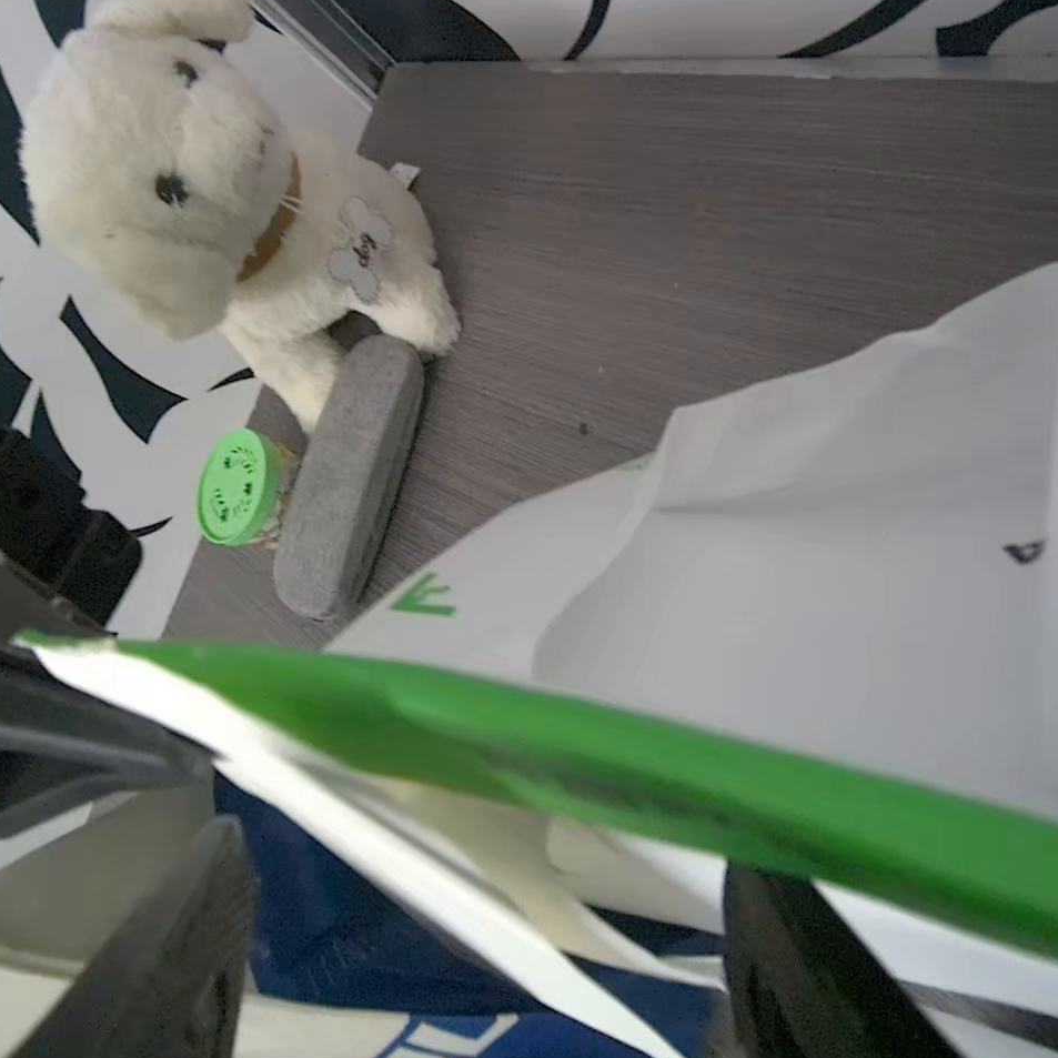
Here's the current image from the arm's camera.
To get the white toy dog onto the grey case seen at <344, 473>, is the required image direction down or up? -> down
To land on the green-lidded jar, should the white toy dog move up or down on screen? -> down
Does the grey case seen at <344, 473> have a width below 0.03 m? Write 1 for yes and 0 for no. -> 0
